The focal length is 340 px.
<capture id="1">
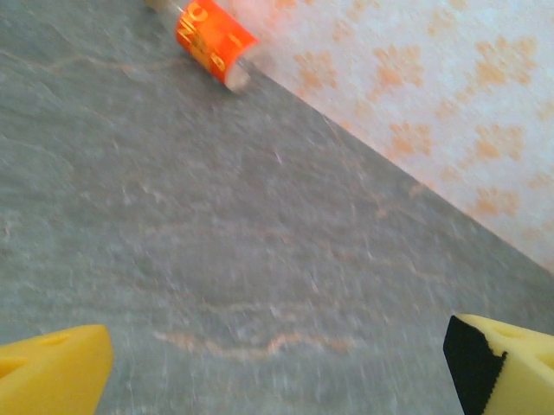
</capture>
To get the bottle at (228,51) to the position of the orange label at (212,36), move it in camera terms 0.016 metres to the left, 0.015 metres up and 0.001 metres forward.
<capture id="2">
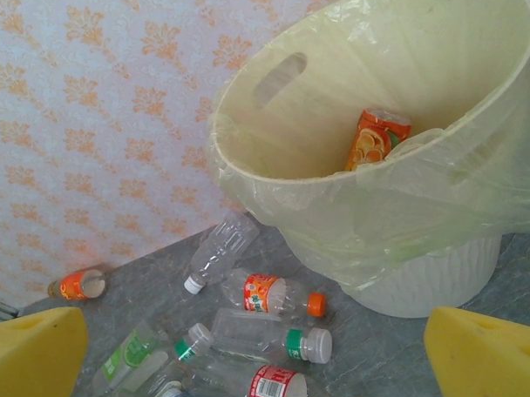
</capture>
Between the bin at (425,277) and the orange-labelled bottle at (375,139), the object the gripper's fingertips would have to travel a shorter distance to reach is the bin.
